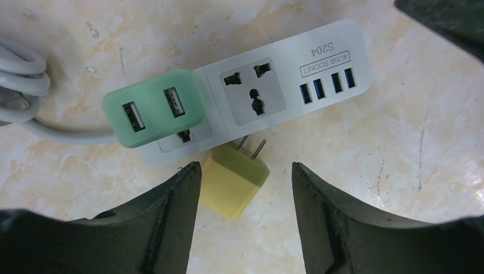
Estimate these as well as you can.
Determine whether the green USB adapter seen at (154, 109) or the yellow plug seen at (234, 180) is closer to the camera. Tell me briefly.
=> The green USB adapter is nearer the lens.
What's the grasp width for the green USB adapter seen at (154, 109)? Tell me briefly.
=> Just about 2.5 cm.
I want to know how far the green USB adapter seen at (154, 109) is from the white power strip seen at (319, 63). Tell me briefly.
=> About 10.5 cm.
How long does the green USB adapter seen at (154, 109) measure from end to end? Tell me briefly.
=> It comes to about 3.9 cm.
